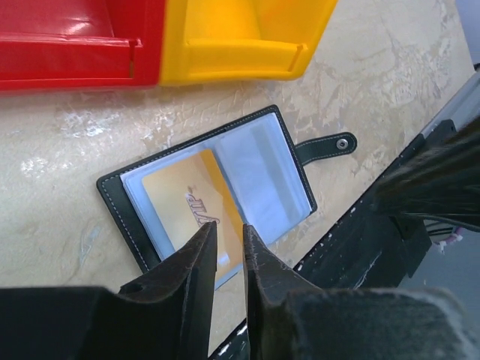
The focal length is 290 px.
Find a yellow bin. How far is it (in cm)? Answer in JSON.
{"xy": [217, 40], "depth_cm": 17.7}
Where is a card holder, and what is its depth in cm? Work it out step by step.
Location: (249, 160)
Endpoints: (213, 130), (252, 224)
Size in pixels = sqrt((252 - 213)^2 + (224 - 130)^2) = 102 px
True size: about 7.7 cm
Distance = focal length * true size / size in pixels = 290 * 7.7 / 102 = 21.9 cm
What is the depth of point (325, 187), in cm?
28.6
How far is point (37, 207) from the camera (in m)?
0.16
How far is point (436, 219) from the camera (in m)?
0.14
